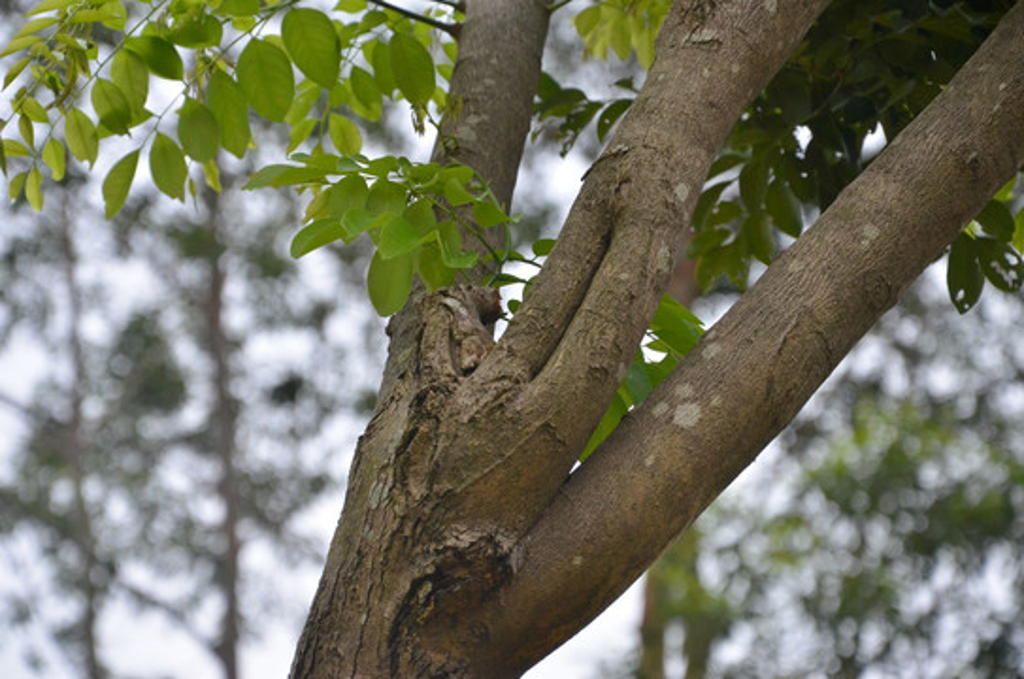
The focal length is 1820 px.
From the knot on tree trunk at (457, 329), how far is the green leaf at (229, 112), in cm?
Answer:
34.2 centimetres.
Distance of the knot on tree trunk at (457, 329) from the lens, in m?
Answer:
1.334 metres.
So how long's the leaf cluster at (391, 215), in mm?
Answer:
211 millimetres.
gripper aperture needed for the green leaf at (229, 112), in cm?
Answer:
3.0 centimetres.
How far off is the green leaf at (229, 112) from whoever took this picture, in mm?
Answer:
1541 millimetres.
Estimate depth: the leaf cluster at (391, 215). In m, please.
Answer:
1.386 metres.
